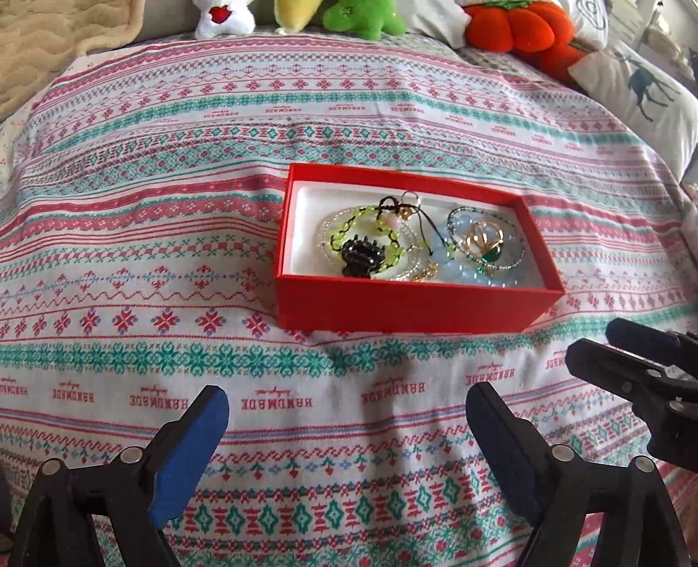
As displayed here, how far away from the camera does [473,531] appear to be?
13.8 centimetres

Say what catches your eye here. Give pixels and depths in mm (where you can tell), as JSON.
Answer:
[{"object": "green beaded bracelet", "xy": [349, 217]}, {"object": "pale blue bead bracelet", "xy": [462, 274]}, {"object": "deer-print pillow", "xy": [650, 91]}, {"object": "black hair clip", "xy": [359, 257], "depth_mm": 171}, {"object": "red box", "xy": [410, 305], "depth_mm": 177}]

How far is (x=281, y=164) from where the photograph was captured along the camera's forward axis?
0.835ft

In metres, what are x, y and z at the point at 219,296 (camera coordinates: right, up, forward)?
(-0.081, -0.002, 0.188)

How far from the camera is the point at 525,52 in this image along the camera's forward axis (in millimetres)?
557

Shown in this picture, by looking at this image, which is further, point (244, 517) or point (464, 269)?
point (464, 269)

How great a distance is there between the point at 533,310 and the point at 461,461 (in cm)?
11.0

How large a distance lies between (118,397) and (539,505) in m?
0.211

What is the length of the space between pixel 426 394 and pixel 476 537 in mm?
99

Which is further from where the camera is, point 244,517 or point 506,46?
point 506,46

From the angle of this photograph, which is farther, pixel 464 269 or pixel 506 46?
pixel 506 46

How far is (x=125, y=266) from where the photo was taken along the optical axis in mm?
183

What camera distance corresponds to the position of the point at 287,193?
18.4 cm

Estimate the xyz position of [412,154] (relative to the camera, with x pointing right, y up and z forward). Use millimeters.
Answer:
(60, 133, 282)

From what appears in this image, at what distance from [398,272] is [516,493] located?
144mm

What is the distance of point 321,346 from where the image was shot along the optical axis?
198 mm

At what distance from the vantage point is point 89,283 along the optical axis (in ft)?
0.556

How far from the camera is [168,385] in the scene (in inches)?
6.21
